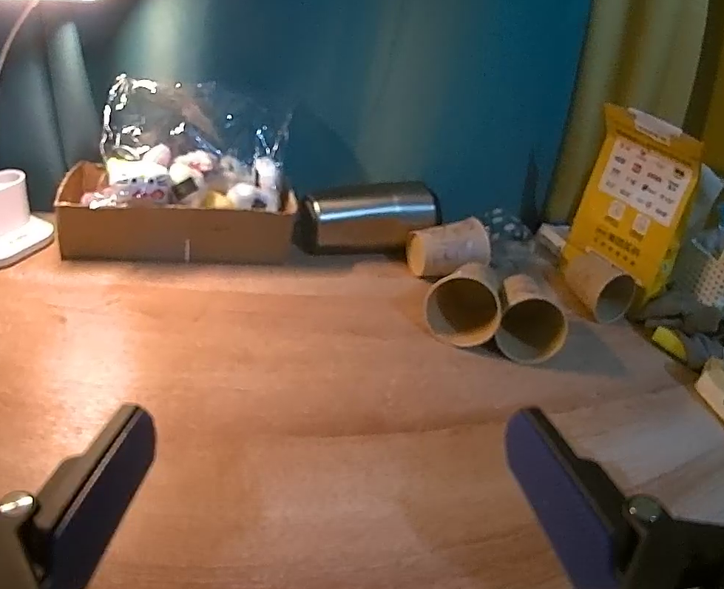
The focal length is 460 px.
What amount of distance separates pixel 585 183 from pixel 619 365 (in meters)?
0.355

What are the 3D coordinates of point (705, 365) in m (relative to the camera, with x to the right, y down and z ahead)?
(0.408, 0.083, 0.420)

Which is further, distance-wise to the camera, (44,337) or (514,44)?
(514,44)

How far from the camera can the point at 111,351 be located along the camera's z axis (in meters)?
0.321

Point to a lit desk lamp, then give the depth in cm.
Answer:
(8,223), 38.6 cm

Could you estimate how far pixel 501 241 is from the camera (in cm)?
59.6

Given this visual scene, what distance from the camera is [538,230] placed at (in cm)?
71.8

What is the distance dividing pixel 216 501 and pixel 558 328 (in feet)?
1.127

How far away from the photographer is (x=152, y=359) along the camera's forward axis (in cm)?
32.6

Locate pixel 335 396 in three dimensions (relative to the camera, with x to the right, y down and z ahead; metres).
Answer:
(-0.020, 0.078, 0.342)

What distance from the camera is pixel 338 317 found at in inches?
17.03

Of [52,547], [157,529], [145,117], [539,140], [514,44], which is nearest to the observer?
[52,547]

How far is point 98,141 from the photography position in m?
0.436

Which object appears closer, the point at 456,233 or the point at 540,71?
the point at 456,233

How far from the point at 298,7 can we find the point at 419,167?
26.9 cm

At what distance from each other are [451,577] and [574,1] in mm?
700

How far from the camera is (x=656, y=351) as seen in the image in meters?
0.494

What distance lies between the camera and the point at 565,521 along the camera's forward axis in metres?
0.082
